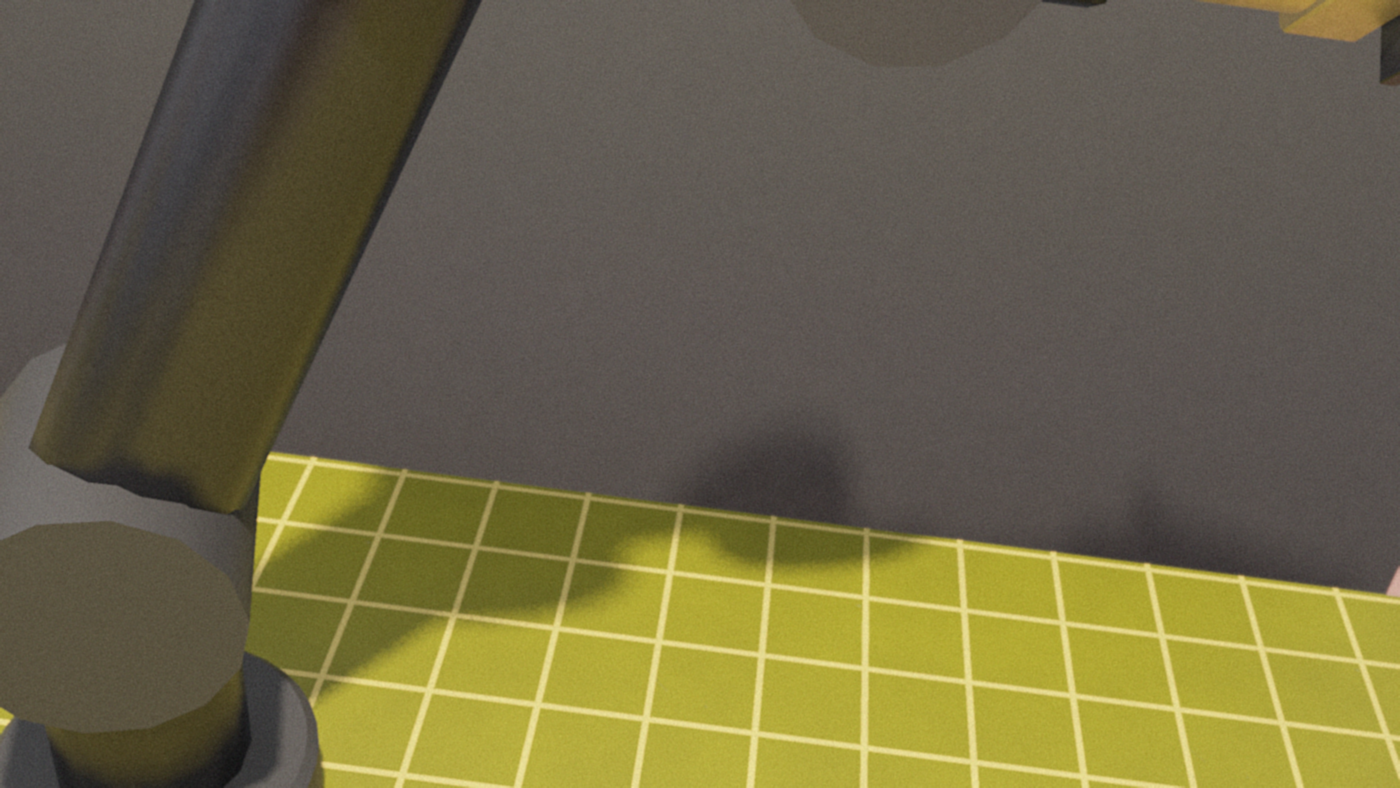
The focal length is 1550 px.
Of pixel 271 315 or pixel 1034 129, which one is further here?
pixel 1034 129

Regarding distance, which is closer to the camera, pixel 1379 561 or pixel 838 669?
pixel 838 669

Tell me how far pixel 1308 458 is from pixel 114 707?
27.77 inches

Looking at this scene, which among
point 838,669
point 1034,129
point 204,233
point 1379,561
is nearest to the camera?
point 204,233

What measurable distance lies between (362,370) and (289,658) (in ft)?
1.08

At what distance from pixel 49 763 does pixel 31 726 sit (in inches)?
0.80

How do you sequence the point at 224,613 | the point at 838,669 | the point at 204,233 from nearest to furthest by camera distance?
the point at 204,233 → the point at 224,613 → the point at 838,669

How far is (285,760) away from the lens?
0.56 metres

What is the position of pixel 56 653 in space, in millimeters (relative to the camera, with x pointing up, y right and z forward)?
(-78, -194, 468)

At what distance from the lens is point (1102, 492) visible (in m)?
0.96

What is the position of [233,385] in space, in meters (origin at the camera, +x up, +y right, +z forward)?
(0.002, -0.133, 0.441)

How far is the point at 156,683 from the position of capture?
48.2 cm

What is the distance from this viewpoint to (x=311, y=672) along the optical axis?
25.48 inches

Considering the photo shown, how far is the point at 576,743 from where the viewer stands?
0.63 m

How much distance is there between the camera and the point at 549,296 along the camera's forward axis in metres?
0.91

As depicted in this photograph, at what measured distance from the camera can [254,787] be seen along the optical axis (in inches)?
21.80

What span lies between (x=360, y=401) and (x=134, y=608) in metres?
0.51

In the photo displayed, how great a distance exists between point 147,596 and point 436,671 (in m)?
0.21

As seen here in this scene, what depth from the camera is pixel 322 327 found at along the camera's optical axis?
1.494ft

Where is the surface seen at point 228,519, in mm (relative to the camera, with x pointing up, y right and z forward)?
(-39, -146, 479)

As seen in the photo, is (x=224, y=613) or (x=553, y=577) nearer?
(x=224, y=613)

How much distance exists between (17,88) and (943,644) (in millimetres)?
591

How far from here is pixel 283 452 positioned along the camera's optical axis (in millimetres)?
1000
